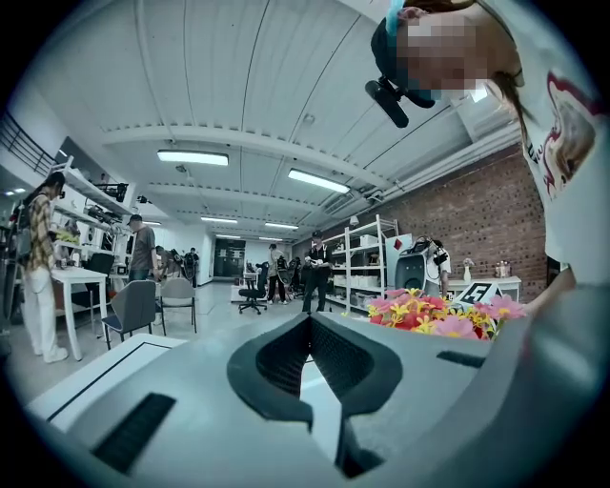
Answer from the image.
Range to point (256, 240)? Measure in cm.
597.0 cm
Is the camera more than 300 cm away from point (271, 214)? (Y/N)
Y
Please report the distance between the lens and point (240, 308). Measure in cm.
279.0 cm
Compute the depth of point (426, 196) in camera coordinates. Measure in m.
2.245 m
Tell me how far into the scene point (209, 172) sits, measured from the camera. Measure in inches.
103.9 in
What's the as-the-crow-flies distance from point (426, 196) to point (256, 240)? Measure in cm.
585.8 cm
